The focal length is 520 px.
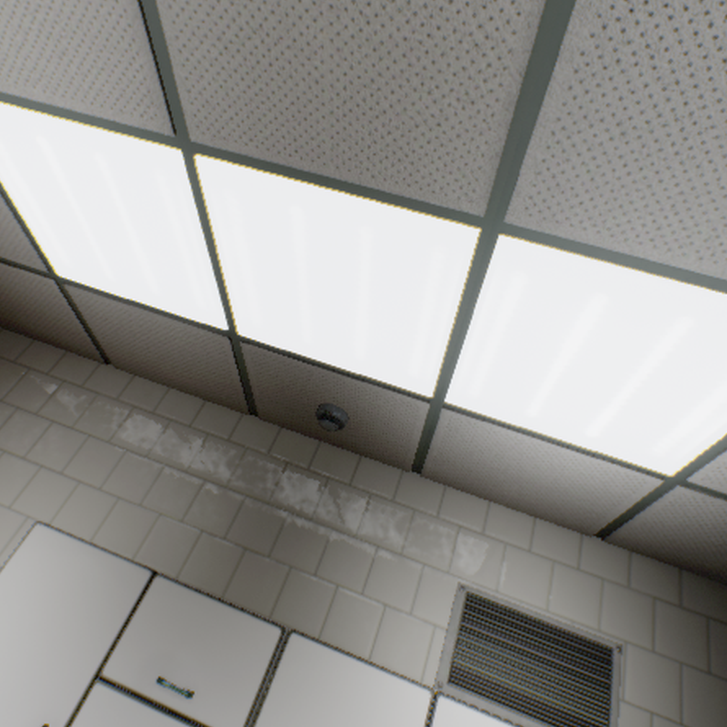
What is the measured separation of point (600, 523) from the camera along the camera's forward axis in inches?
105

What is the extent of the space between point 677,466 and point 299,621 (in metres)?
1.80

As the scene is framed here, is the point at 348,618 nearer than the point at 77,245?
No

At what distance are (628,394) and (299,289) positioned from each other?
1253mm

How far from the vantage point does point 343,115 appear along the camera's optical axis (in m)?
1.37

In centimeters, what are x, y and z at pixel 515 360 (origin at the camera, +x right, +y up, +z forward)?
(55, 2, 191)

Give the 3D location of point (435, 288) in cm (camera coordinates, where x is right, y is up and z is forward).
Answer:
(24, 26, 176)

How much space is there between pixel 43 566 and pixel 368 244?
6.26ft

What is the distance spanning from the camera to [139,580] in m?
2.20

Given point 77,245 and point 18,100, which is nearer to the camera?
point 18,100

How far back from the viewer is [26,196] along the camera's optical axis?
7.08ft

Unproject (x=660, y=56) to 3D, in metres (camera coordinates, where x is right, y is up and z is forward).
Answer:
(0.60, 0.62, 1.03)

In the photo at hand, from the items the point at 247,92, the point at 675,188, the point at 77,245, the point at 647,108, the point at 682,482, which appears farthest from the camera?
the point at 77,245

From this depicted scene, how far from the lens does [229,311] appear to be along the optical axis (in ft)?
7.67

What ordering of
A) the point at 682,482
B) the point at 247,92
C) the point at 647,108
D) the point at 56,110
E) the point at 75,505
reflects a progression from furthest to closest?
the point at 75,505 > the point at 682,482 > the point at 56,110 > the point at 247,92 > the point at 647,108

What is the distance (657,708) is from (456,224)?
2.37 m

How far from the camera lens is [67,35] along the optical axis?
146 cm

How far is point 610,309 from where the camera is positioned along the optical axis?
5.17 feet

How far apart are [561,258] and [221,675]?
1.93 m

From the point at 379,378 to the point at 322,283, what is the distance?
569mm

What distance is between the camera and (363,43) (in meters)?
1.20

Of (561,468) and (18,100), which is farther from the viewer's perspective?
(561,468)

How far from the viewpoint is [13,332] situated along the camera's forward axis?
11.2ft
